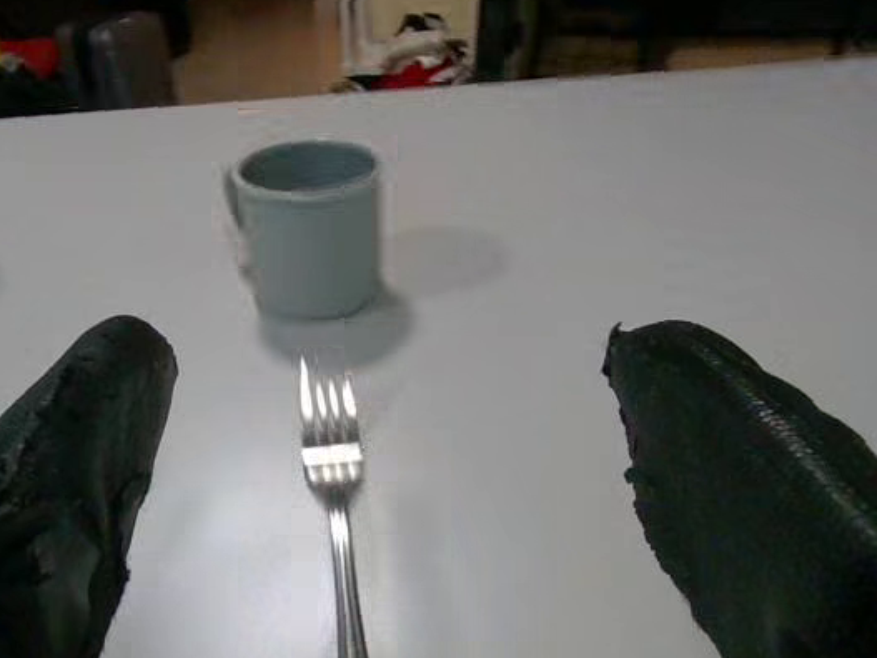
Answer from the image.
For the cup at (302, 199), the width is 7.4cm.
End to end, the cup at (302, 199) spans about 10.4cm.
